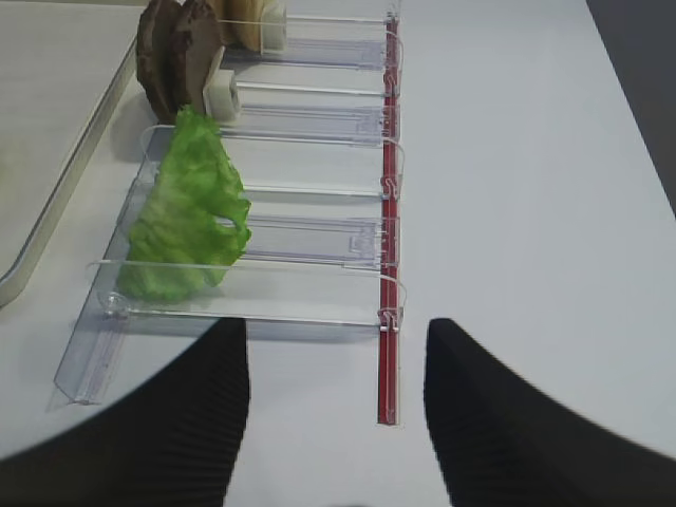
Operator: Please give distance of the lettuce leaf at (x=185, y=217) from the red strip at (x=390, y=360). Use millimetres. Leave out the unit.
Robot: 143
Operator: Please give distance of the spot at pixel (x=658, y=351) from the spot at pixel (x=326, y=362). Use millimetres. Leave out the unit.
Robot: 195
Operator: Please give distance of the spot at pixel (x=318, y=49) from the spot at pixel (x=336, y=72). Use millimetres. Leave out the unit.
Robot: 38
Operator: Please give distance of the spot at pixel (x=34, y=356) from the spot at pixel (x=295, y=218). Use millimetres. Leave out the unit.
Robot: 177
Operator: In terms of depth, which comes first from the camera: the lettuce leaf at (x=185, y=217) or the spot at pixel (x=336, y=72)?
Robot: lettuce leaf at (x=185, y=217)
Operator: How far into the scene is the red strip at (x=390, y=360), counting from the camera, in millimetres? Leave out the unit.
Robot: 299
